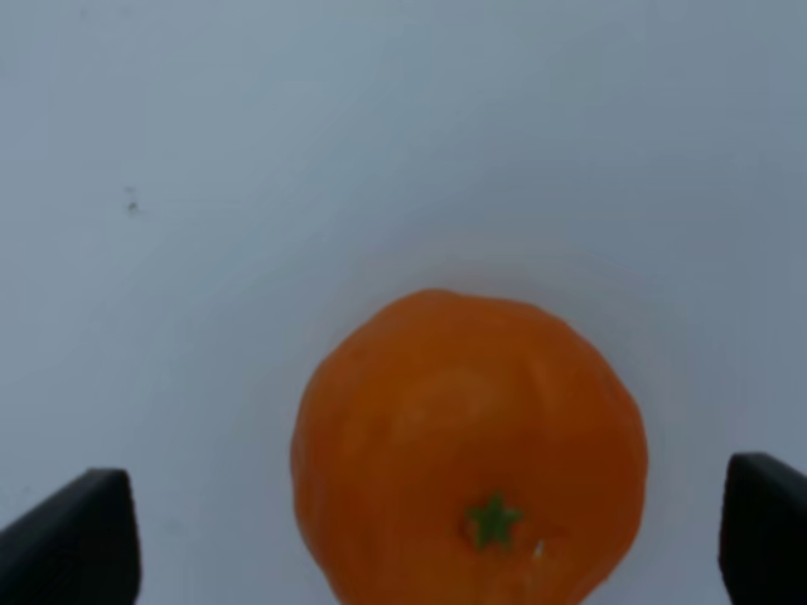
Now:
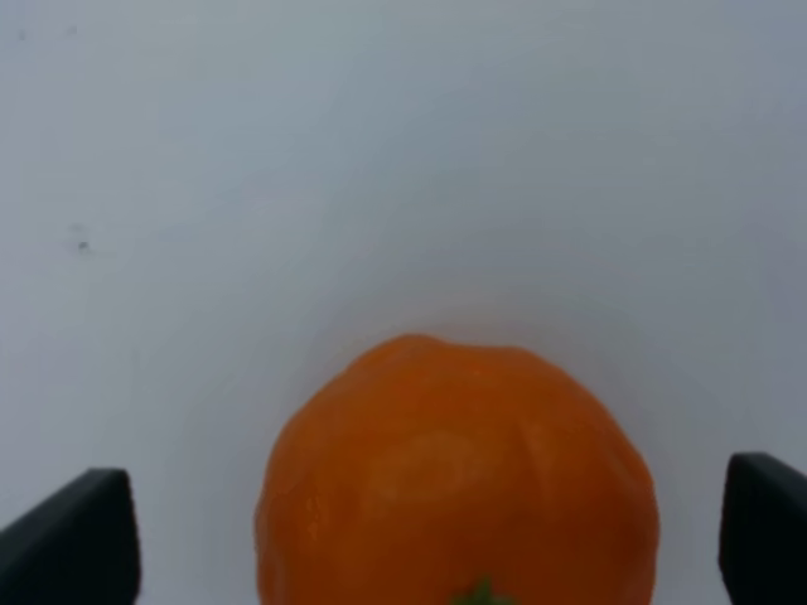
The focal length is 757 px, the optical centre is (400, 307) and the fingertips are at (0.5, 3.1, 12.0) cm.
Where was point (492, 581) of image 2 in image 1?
[503, 496]
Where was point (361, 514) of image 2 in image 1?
[392, 436]
